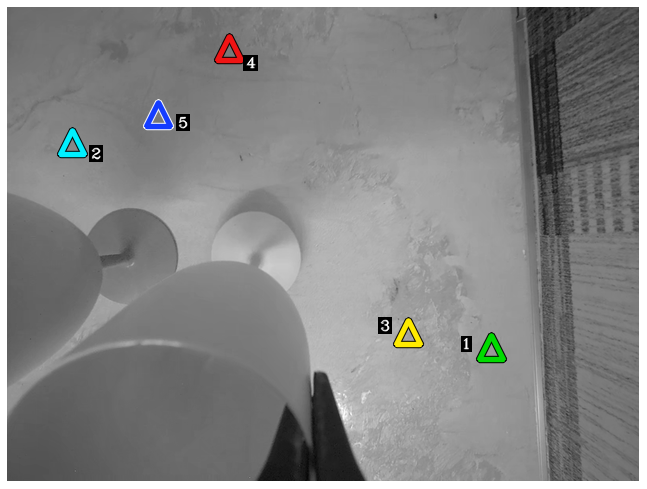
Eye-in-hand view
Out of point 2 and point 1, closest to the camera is point 2.
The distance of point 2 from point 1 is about 0.42 m.
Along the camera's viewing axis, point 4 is 0.23 m out.
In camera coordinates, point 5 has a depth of 0.22 m.
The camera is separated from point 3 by 0.26 m.
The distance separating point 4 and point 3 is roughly 0.29 m.
